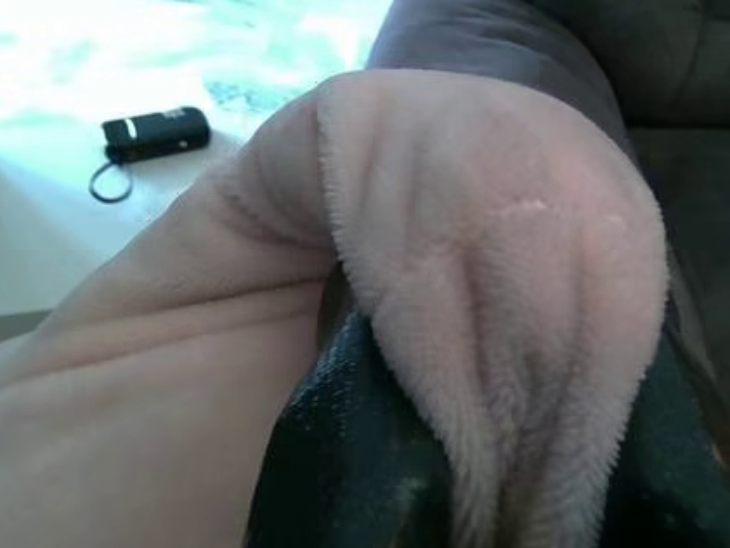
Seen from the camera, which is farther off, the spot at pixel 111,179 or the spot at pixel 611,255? That's the spot at pixel 111,179.
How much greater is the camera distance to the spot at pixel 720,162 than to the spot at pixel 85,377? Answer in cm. Close to 62.2 centimeters.
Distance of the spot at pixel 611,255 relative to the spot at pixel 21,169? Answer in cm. The distance is about 92.8 centimeters.
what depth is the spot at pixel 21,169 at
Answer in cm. Roughly 87.1 centimeters from the viewpoint.
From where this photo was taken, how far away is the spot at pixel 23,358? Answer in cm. It's 12.3 centimeters away.
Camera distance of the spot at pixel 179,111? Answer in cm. 91.8 centimeters, roughly.
